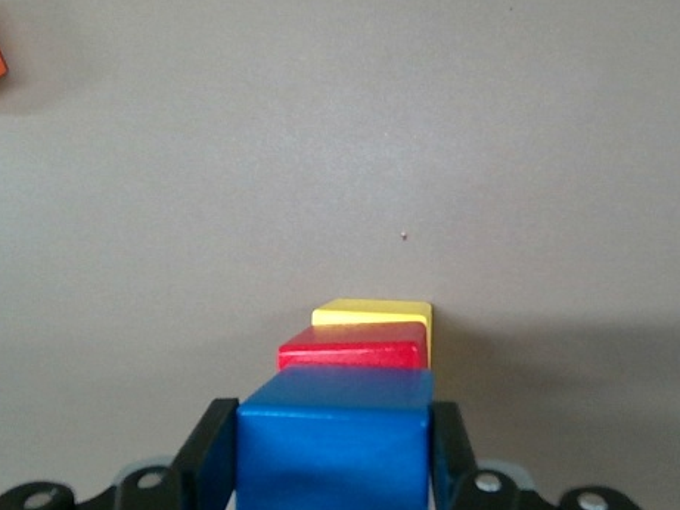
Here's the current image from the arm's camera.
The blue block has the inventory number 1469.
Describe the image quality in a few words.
slightly grainy and soft
The blue block at column 335, row 475: more than 200 millimeters from the lens or not?
No.
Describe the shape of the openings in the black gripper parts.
round holes
Please tell me the depth of pixel column 216, row 92 as seen from the camera. Roughly is fine.
311 millimeters.
What distance is there between the yellow cube at column 375, row 311 and the red block at column 350, row 351? Roughly is fine.
68 millimeters.
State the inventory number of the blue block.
1469
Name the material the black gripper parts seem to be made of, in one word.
plastic
